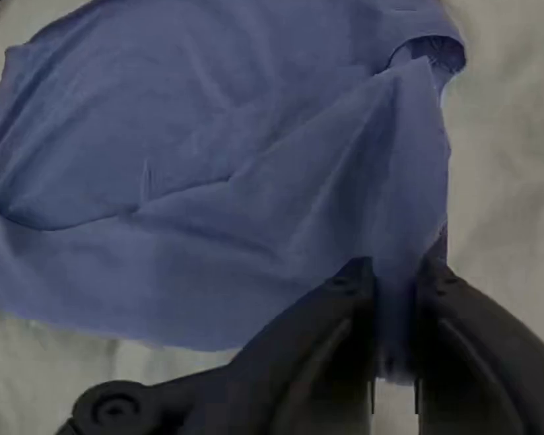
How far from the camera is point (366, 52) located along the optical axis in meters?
0.21

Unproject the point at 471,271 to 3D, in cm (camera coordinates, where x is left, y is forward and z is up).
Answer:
(-9.2, 16.3, -3.0)

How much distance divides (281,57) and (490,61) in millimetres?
139

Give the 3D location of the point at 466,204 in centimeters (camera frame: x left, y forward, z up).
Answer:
(-9.6, 17.1, 0.3)

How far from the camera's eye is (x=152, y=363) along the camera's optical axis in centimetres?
23.1

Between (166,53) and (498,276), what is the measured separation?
11.29 inches

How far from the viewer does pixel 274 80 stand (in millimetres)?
235

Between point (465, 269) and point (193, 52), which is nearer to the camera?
point (465, 269)

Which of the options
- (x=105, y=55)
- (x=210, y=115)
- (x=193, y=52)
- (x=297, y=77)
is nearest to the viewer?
(x=297, y=77)

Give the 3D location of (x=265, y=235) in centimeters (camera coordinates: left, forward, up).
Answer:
(0.4, 19.9, -0.9)

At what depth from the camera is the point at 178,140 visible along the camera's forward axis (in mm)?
257

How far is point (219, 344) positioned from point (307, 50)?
18.8 cm

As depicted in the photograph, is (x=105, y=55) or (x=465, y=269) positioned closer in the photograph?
(x=465, y=269)

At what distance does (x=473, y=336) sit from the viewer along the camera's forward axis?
70 mm

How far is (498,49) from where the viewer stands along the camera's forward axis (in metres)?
0.18

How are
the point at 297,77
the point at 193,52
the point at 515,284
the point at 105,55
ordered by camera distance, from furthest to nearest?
1. the point at 105,55
2. the point at 193,52
3. the point at 297,77
4. the point at 515,284

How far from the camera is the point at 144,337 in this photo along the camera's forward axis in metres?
0.23

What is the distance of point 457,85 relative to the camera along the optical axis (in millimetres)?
187

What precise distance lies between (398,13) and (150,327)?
0.805ft

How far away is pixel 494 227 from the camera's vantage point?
16.2cm

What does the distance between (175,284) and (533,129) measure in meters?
0.22

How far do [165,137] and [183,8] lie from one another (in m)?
0.13

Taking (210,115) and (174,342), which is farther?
(210,115)
